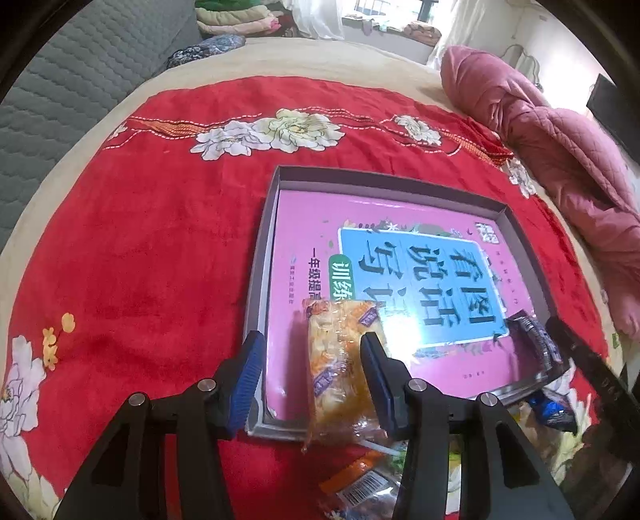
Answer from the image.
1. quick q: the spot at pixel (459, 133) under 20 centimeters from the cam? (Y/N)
N
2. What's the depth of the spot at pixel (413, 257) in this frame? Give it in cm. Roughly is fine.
21
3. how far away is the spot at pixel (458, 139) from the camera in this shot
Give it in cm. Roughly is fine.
37
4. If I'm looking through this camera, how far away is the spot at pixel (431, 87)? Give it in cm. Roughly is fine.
65
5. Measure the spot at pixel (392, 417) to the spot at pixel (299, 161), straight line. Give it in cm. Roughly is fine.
27
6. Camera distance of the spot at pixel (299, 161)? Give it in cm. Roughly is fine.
27
